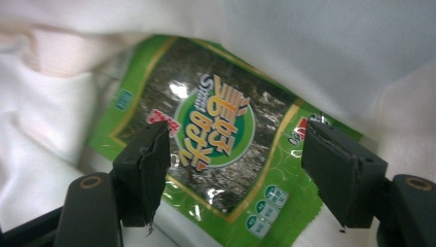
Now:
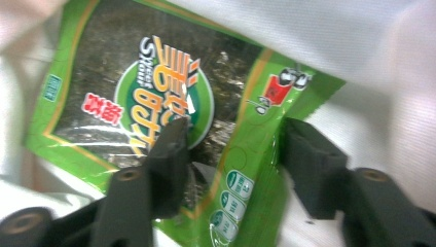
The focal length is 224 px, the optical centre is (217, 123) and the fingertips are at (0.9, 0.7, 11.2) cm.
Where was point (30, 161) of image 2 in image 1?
[88, 155]
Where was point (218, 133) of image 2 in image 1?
[256, 154]
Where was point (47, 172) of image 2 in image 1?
[100, 168]
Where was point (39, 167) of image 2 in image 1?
[94, 162]
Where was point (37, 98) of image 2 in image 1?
[108, 106]
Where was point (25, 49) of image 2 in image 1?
[105, 68]
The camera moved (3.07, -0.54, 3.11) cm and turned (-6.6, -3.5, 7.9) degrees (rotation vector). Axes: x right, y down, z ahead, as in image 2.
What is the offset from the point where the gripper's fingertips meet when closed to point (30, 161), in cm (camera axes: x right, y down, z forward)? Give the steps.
Same point in image 1: (88, 155)
Lens distortion: small
Without the rotation = (88, 155) rotated by (6.6, 3.5, -7.9) degrees = (111, 144)
Parallax in x = 111 - 30 = 81 px
Pixels from centre = 111 - 217 = -106 px
Depth = (focal length * move right - pixels from centre * move ahead) / parallax = (224 * 3.07 - (-106) * 3.11) / 81 = (687.68 - (-329.66)) / 81 = 1017.34 / 81 = 12.6 cm
Right of the camera = (x - centre x) * depth / focal length = (30 - 217) * 12.6 / 224 = -10.5 cm
Down from the camera = (y - centre y) * depth / focal length = (161 - 123) * 12.6 / 224 = 2.1 cm
Offset = (right, down, depth) - fingertips = (-10.5, 2.1, 12.6) - (0.9, 0.7, 11.2) = (-11.4, 1.4, 1.4) cm
Between the fingers? no
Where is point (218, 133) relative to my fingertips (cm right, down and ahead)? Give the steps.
Same point in image 1: (256, 154)
Lens distortion: small
Without the rotation = (256, 154) rotated by (6.6, 3.5, -7.9) degrees = (272, 122)
Parallax in x = 272 - 218 = 54 px
Pixels from centre = 272 - 217 = 55 px
Depth = (focal length * move right - pixels from centre * move ahead) / parallax = (224 * 3.07 - 55 * 3.11) / 54 = (687.68 - 171.05) / 54 = 516.63 / 54 = 9.6 cm
Right of the camera = (x - centre x) * depth / focal length = (218 - 217) * 9.6 / 224 = 0.0 cm
Down from the camera = (y - centre y) * depth / focal length = (133 - 123) * 9.6 / 224 = 0.4 cm
Offset = (right, down, depth) - fingertips = (0.0, 0.4, 9.6) - (0.9, 0.7, 11.2) = (-0.9, -0.3, -1.6) cm
Between the fingers? yes
